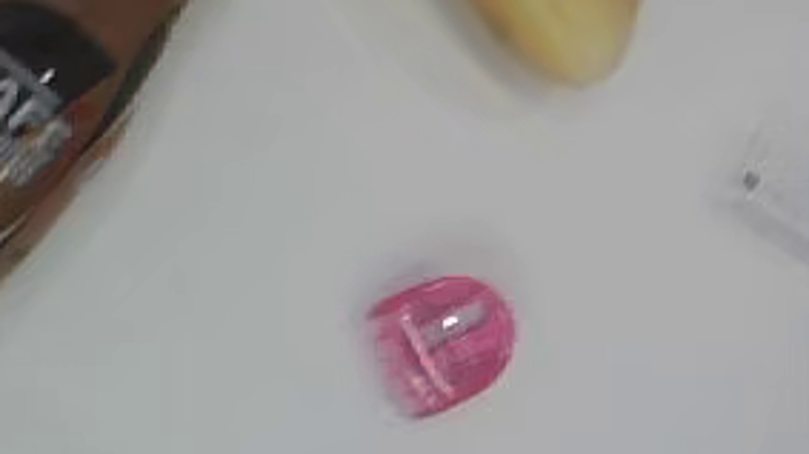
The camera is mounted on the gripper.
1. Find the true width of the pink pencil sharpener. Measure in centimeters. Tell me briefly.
Roughly 4.0 cm.
